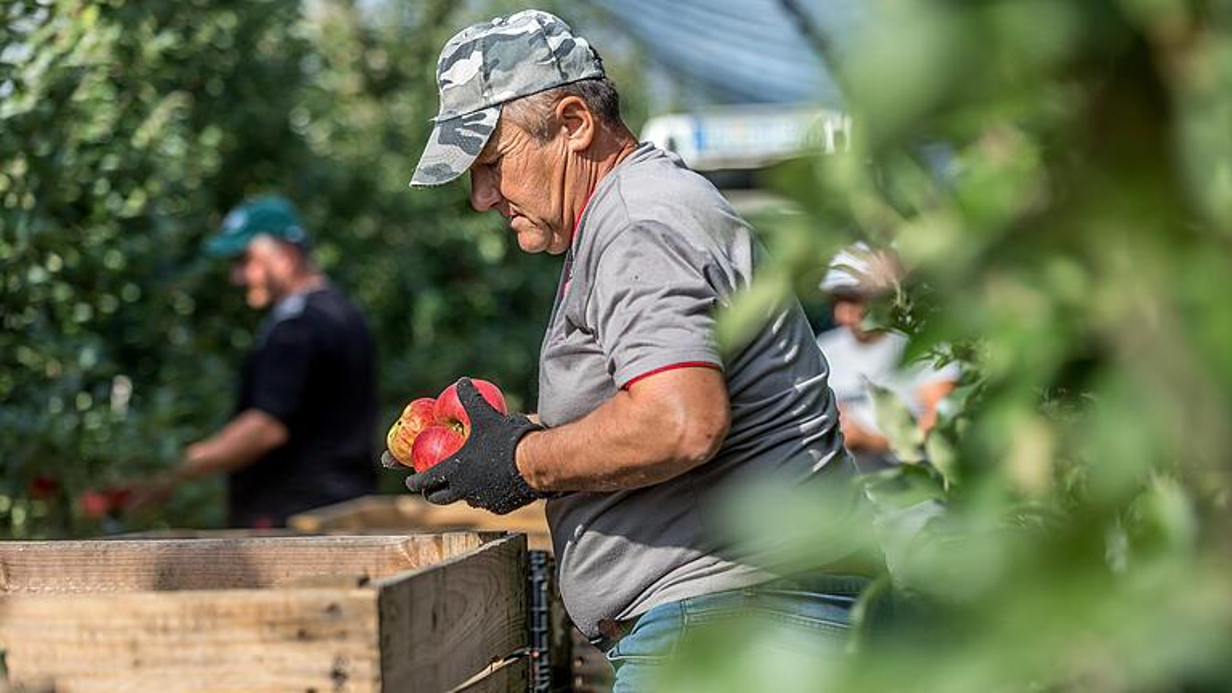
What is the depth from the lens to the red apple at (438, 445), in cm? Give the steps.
Edges: (411, 465), (466, 434)
True size across the line of sight ≈ 9.4 cm
Size in the image = √((466 - 411)² + (465 - 434)²) = 63 px
Focal length ≈ 3230 px
Distance = focal length × true size / size in the image = 3230 × 9.4 / 63 = 481.9 cm
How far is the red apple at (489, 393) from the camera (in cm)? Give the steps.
Edges: (438, 420), (499, 387)
True size across the line of sight ≈ 10.6 cm
Size in the image = √((499 - 438)² + (420 - 387)²) = 69 px
Distance = focal length × true size / size in the image = 3230 × 10.6 / 69 = 496.2 cm
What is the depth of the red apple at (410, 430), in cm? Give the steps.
Edges: (431, 397), (397, 463)
True size across the line of sight ≈ 11.7 cm
Size in the image = √((431 - 397)² + (463 - 397)²) = 74 px
Distance = focal length × true size / size in the image = 3230 × 11.7 / 74 = 510.7 cm
